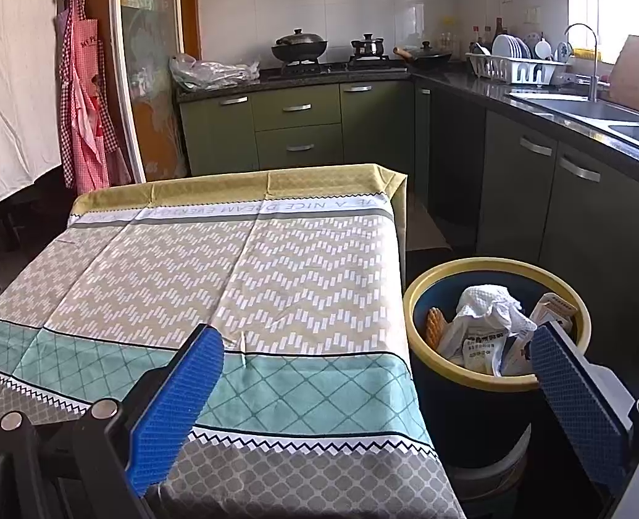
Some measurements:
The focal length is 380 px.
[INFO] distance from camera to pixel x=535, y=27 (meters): 1.36
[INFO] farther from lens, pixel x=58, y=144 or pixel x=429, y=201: pixel x=429, y=201
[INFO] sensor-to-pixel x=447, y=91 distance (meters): 1.35
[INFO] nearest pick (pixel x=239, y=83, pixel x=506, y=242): pixel x=506, y=242
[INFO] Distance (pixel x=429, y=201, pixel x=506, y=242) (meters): 0.84
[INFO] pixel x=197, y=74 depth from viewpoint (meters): 1.79
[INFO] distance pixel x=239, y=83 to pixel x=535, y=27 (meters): 1.60
